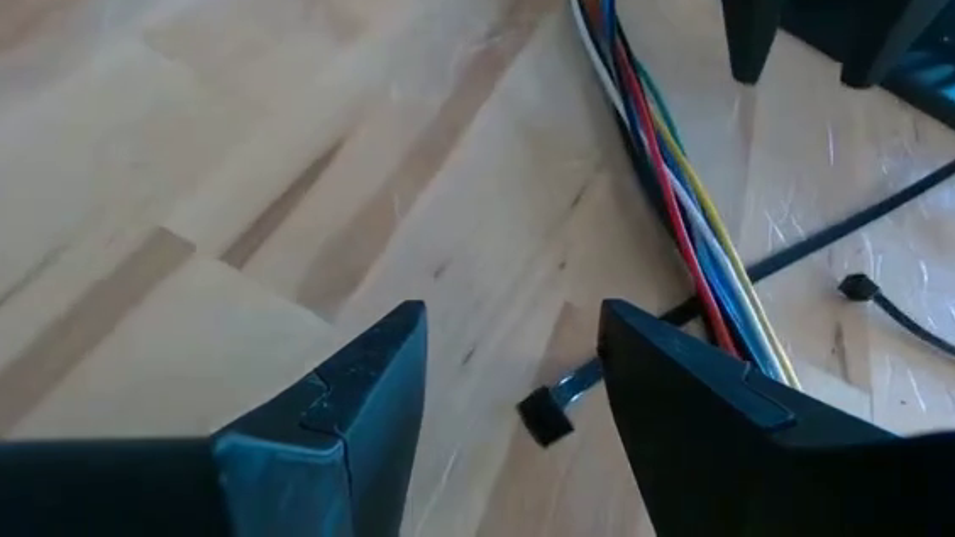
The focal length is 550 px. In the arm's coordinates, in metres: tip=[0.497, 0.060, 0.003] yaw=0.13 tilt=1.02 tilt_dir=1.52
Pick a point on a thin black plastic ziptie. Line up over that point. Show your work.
Thin black plastic ziptie: pixel (861, 282)
Where the gripper would land: (497, 357)
Gap right in the image ≈ 0.115 m
Gap up in the image ≈ 0.036 m
Image right, in the arm's axes = (cos(yaw), sin(yaw)) = (cos(0.13), sin(0.13)) = (0.992, 0.130)
Image up, in the arm's axes = (-sin(yaw), cos(yaw)) = (-0.130, 0.992)
Move = gap right × image right + gap up × image up = 0.115 × (0.992, 0.130) + 0.036 × (-0.130, 0.992) = (0.109, 0.051) m
Target = tip + move = (0.497, 0.060) + (0.109, 0.051) = (0.606, 0.111) m
Length of the move = √(0.109² + 0.051²) = 0.120 m
Lined up already (within 0.02 m)? 0.120 ≥ 0.02, so no
